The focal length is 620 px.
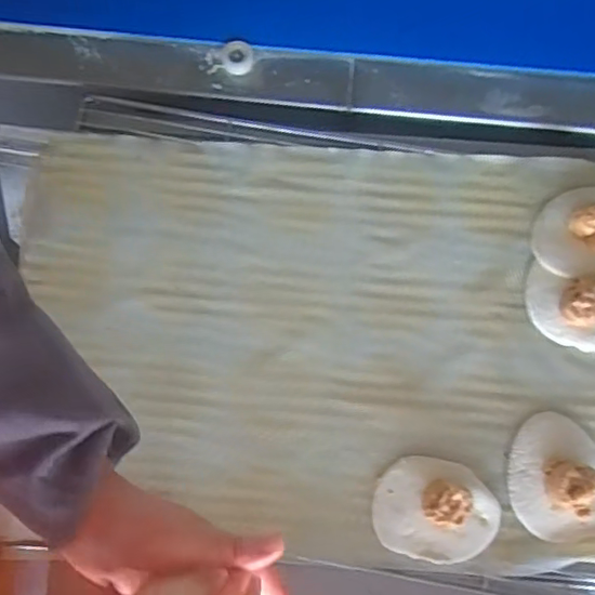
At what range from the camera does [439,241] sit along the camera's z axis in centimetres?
59.7

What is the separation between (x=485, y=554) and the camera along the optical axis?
1.713ft

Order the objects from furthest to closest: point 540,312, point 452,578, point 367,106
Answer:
point 367,106, point 540,312, point 452,578

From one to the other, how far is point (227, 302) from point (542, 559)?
1.163 ft

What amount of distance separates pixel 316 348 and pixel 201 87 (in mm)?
291

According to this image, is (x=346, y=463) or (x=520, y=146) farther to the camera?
(x=520, y=146)

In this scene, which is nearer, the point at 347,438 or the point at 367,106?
the point at 347,438

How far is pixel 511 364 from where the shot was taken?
566mm

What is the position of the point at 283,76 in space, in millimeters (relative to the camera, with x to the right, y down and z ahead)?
(-15, -217, 634)

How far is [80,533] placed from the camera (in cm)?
33.4

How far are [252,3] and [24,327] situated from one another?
740 mm

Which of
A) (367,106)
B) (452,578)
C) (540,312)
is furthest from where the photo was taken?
(367,106)

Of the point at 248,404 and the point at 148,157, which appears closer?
the point at 248,404

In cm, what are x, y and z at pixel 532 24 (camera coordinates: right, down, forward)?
(31.0, -35.9, 87.6)

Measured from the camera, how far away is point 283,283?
0.586m

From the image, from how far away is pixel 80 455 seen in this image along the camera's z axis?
33.6 centimetres

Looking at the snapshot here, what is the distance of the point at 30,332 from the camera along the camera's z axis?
0.348m

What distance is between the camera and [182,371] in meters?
0.562

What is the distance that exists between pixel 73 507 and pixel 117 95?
0.446 meters

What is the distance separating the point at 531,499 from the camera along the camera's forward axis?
532mm

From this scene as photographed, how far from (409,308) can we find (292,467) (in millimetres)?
182

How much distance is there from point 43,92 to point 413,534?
0.577 meters

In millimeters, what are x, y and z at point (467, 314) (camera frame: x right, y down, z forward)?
(156, 17, 579)
